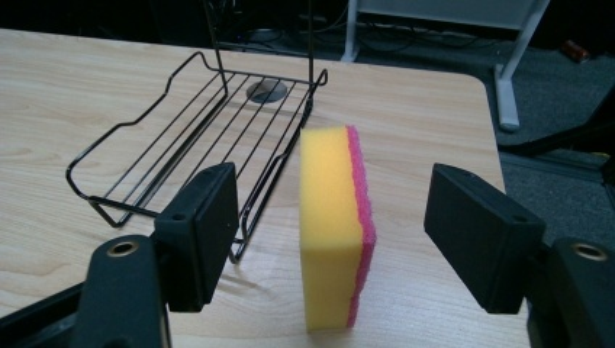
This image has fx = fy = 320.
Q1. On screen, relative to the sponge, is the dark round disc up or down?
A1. up

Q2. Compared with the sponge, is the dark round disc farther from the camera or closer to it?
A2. farther

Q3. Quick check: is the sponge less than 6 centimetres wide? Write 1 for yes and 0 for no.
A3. 1

